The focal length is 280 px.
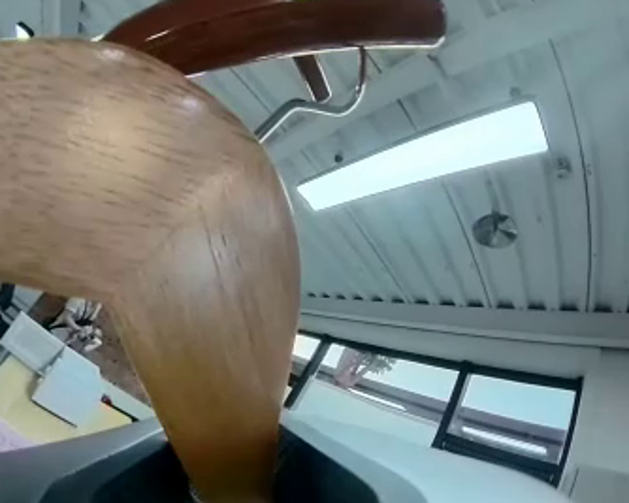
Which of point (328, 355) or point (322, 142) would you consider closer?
point (322, 142)

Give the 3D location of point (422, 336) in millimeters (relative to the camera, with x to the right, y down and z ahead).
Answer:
(1002, 747, 2559)

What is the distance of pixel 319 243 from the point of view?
2.581 meters

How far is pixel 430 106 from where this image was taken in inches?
50.20

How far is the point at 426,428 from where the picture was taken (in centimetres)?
212.7

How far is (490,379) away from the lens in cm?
208.3

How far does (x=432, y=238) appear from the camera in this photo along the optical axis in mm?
1925

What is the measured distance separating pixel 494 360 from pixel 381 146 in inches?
71.15

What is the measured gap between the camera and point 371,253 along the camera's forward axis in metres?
2.356

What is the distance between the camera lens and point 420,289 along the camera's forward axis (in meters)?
2.408

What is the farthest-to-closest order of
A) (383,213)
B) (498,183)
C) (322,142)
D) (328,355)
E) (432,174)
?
(328,355) > (383,213) > (322,142) > (498,183) > (432,174)

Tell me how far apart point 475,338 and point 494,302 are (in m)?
0.358

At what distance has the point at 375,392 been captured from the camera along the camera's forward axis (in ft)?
8.581

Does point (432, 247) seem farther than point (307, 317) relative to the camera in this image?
No

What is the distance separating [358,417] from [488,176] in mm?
2284

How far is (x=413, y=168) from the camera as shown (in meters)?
1.170

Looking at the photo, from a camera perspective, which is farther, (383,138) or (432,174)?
(383,138)

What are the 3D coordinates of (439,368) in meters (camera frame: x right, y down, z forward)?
(1.139, 0.997, 2.419)

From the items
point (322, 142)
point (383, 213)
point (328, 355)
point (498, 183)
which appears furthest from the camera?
point (328, 355)

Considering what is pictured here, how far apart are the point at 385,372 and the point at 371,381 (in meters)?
0.160

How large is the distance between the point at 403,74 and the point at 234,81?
102.0cm

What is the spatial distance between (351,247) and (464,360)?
1.336m

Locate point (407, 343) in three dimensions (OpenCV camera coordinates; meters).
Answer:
(0.884, 0.834, 2.609)
